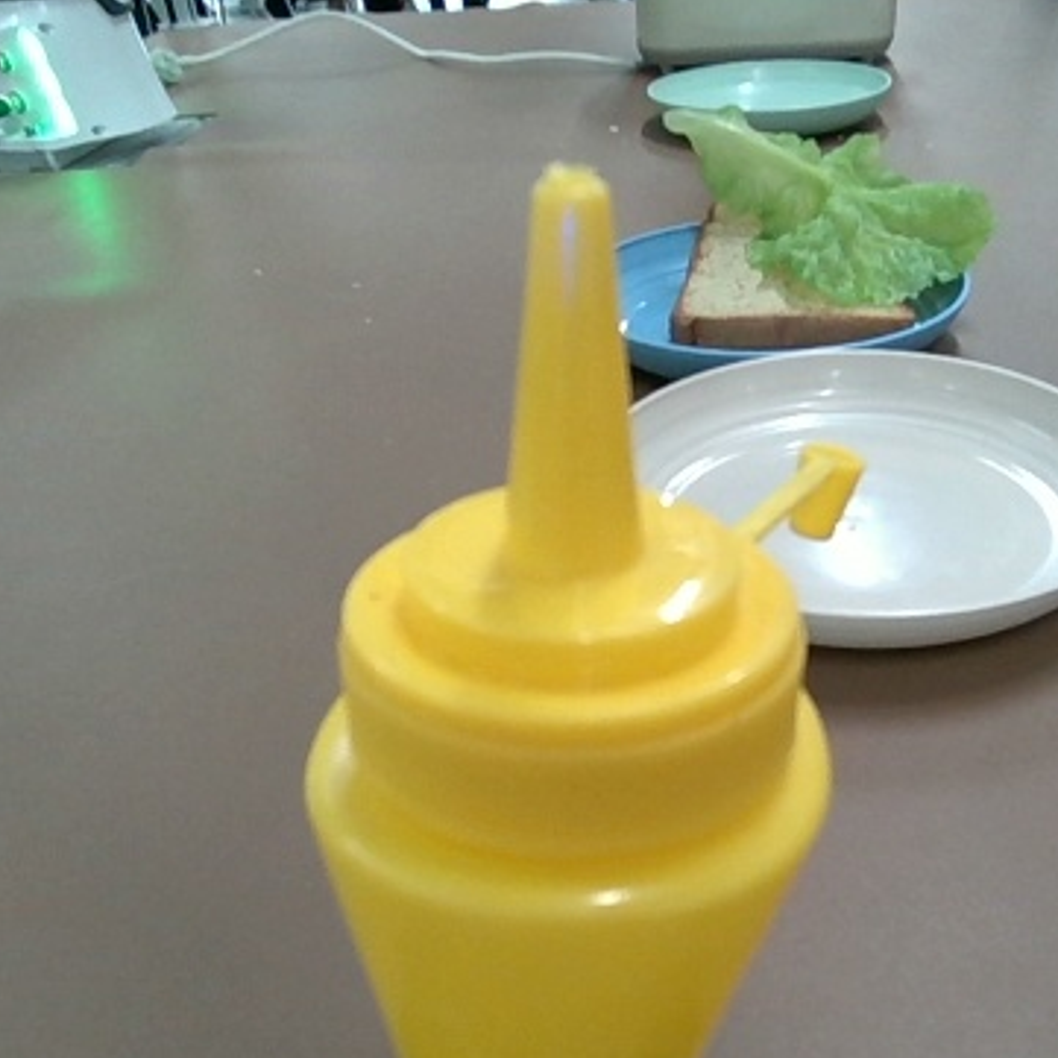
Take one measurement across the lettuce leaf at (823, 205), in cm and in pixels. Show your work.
Physical span ≈ 15.0 cm
Opposite edges: (699, 156), (968, 263)
Apparent span = √((968 − 699)² + (263 − 156)²) = 289 px
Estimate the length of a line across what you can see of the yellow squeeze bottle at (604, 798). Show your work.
Physical span ≈ 3.7 cm
Opposite edges: (347, 687), (790, 879)
Apparent span = √((790 − 347)² + (879 − 687)²) = 483 px
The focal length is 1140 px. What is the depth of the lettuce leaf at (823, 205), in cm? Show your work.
Depth = focal length × physical span ÷ apparent span = 1140 × 15.0 ÷ 289 = 59.2 cm
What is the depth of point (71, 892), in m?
0.296
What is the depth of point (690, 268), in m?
0.592
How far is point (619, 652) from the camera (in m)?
0.079
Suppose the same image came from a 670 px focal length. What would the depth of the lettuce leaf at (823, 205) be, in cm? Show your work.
Depth = focal length × physical span ÷ apparent span = 670 × 15.0 ÷ 289 = 34.8 cm
